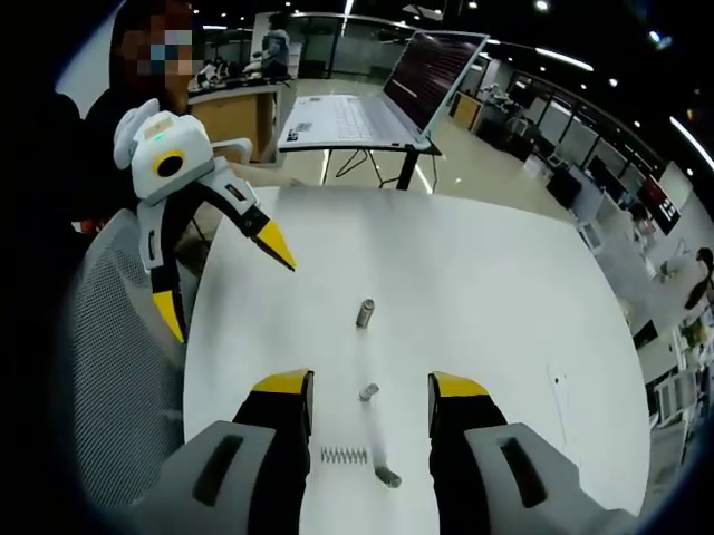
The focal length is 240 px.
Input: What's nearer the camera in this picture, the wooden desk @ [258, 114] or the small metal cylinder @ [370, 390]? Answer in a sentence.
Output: The small metal cylinder is closer to the camera.
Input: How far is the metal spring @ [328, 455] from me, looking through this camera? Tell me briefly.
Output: 21 centimetres or so.
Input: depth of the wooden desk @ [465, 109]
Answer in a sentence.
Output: That's 373 centimetres.
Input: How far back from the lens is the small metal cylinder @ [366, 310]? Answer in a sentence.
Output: I'd say 28 centimetres.
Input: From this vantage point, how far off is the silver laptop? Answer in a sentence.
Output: It's about 50 centimetres away.
